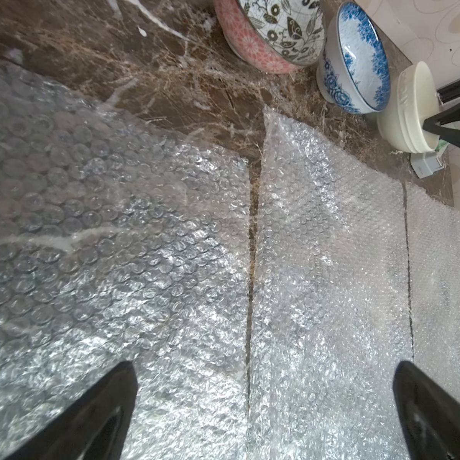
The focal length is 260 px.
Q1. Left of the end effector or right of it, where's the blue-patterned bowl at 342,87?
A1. right

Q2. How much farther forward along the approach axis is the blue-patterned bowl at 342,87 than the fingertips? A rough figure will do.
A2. 0.26 metres

